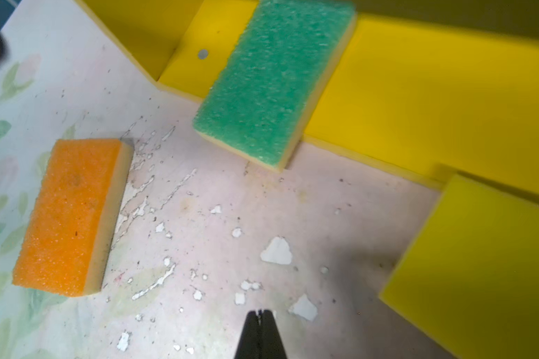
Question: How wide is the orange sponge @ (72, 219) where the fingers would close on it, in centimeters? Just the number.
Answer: 7.2

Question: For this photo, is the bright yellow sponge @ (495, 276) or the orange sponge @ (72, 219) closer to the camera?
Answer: bright yellow sponge

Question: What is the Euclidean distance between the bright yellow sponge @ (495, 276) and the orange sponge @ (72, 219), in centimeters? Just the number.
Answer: 26.5

